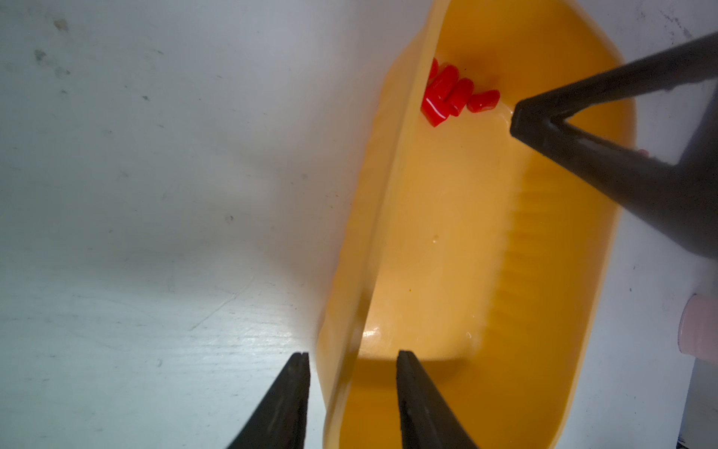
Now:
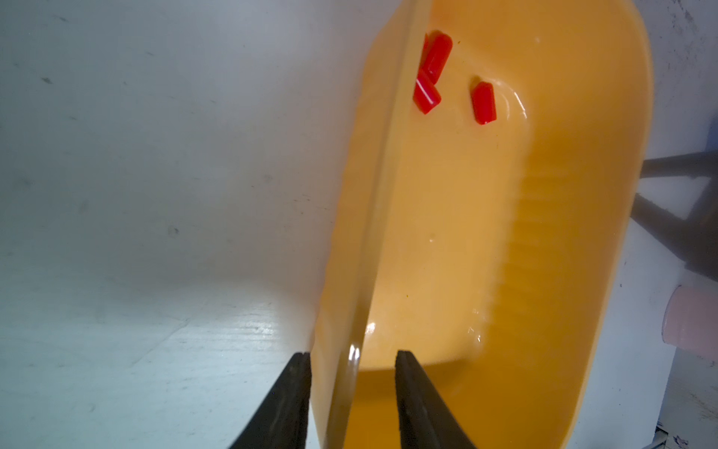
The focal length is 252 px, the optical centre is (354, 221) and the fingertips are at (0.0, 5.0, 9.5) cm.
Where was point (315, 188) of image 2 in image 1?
[340, 186]
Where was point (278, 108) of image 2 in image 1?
[312, 119]
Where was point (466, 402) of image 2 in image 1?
[465, 399]
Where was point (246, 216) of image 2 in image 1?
[285, 207]
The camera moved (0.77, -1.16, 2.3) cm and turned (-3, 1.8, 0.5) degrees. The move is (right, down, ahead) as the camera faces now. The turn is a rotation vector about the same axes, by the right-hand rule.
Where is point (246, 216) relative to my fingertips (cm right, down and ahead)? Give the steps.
In image 1: (285, 207)
Lens distortion: small
With the camera's turn undone = (285, 207) rotated by (3, -1.8, -0.5) degrees = (276, 194)
Shift in x = 276 − 246 = 30 px
Pixels from centre = 276 − 354 = -78 px
Depth = (focal length × move right − pixels from centre × move ahead) ÷ shift = (252 × 0.77 − (-78) × 2.3) ÷ 30 = (194.04 − (-179.4)) ÷ 30 = 373.44 ÷ 30 = 12.4 cm
Right of the camera = (x − centre x) × depth ÷ focal length = (246 − 354) × 12.4 ÷ 252 = -5.3 cm
Down from the camera = (y − centre y) × depth ÷ focal length = (216 − 221) × 12.4 ÷ 252 = -0.2 cm
From the fingertips = (right, down, depth) − fingertips = (-5.3, -0.2, 12.4) − (0.0, 5.0, 9.5) = (-5.3, -5.2, 2.9) cm
Would closing now pinch that exact spot? no
